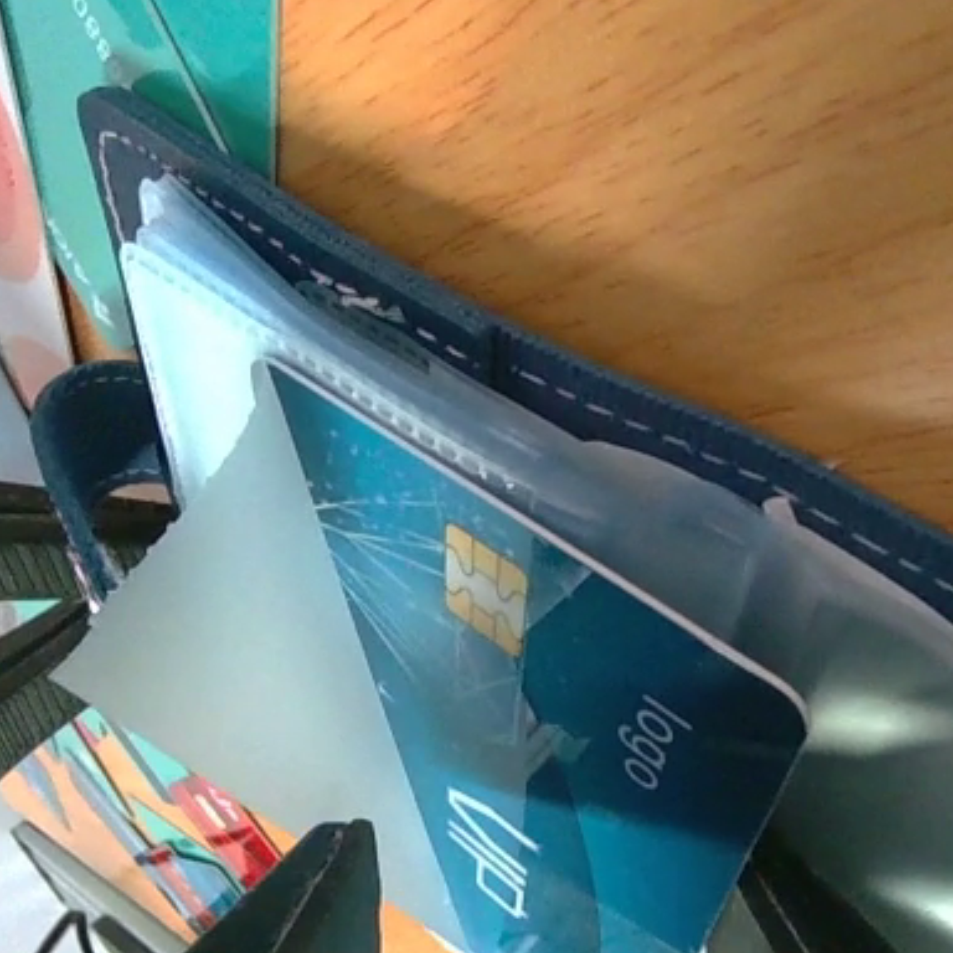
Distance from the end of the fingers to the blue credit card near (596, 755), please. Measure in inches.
0.7

